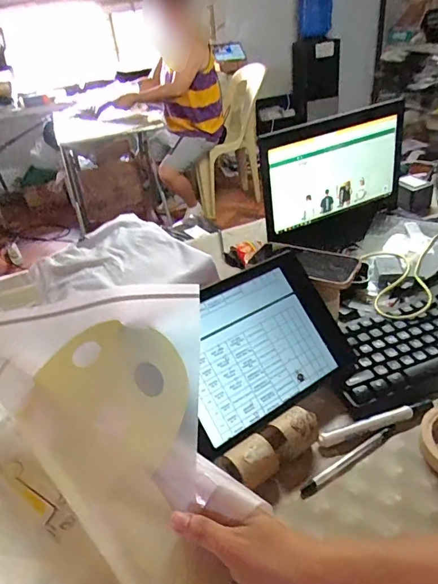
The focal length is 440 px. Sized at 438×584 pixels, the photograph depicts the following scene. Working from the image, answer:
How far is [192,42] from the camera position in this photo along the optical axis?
203.6 centimetres

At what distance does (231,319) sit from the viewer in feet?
1.645

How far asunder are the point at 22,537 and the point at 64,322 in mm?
211

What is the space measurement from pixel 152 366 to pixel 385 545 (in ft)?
0.802

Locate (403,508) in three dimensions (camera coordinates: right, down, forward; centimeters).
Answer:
(17.8, 20.8, 41.9)

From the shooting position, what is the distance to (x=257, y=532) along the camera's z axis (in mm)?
326

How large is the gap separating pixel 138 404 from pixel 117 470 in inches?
2.30

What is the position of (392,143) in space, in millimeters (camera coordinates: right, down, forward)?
(347, -297, 870)

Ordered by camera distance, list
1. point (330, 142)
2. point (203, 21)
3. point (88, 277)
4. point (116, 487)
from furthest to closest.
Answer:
point (203, 21), point (330, 142), point (88, 277), point (116, 487)

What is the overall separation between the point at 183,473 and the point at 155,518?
41 millimetres

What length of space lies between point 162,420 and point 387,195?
728 mm

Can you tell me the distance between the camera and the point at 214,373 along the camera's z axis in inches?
18.51

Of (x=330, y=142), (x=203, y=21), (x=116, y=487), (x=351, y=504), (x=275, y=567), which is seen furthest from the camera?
(x=203, y=21)

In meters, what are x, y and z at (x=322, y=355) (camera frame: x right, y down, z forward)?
(0.126, 0.077, 0.531)

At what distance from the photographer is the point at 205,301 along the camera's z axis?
1.630 ft

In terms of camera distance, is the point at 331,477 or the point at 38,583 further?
the point at 331,477

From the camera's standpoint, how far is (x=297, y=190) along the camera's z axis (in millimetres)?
800

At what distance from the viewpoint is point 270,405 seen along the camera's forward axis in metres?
0.482

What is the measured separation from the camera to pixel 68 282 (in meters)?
0.641

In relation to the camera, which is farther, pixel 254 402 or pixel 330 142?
pixel 330 142

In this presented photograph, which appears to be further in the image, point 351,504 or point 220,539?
point 351,504

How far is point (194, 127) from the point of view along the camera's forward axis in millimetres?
2739

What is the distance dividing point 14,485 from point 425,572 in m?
0.390
